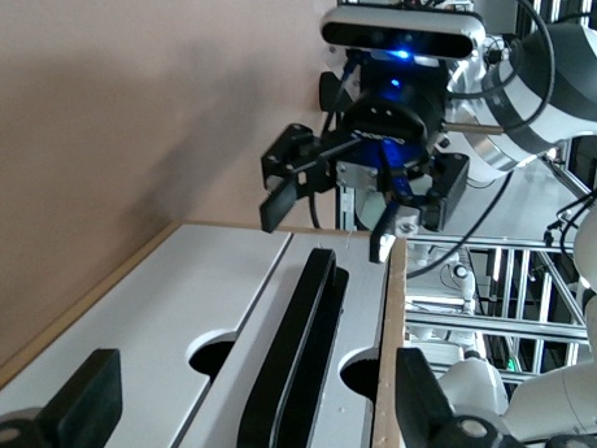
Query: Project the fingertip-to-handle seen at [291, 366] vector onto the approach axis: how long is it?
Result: 7.4 centimetres
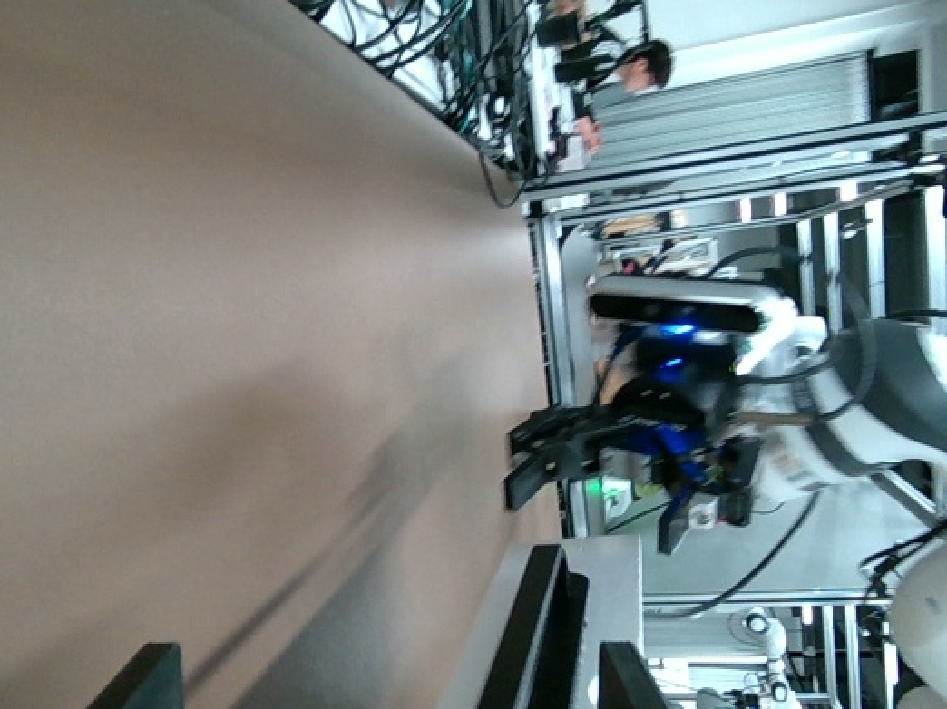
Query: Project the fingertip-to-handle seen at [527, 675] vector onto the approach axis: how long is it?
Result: 5.2 centimetres
